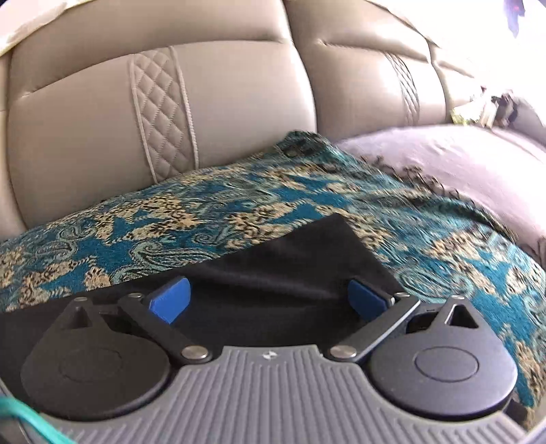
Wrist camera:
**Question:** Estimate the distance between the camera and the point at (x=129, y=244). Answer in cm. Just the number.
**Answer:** 20.0

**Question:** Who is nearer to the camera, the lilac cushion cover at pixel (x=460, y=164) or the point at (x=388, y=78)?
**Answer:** lilac cushion cover at pixel (x=460, y=164)

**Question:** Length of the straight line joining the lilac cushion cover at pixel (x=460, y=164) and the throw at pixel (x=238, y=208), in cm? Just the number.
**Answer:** 40.7

